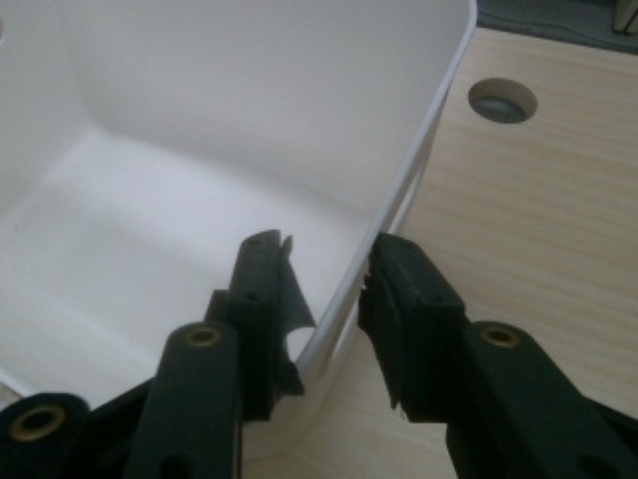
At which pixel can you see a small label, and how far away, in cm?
Small label not found.
